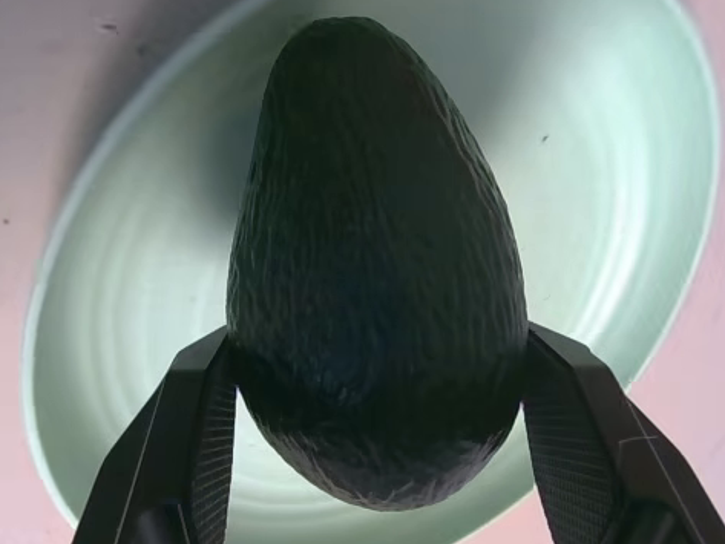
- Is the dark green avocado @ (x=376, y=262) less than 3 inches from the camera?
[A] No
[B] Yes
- [A] No
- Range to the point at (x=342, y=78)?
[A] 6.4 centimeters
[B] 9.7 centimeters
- [B] 9.7 centimeters
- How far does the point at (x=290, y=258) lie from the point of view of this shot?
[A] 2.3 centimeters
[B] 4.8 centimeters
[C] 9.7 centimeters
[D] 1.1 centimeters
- [C] 9.7 centimeters
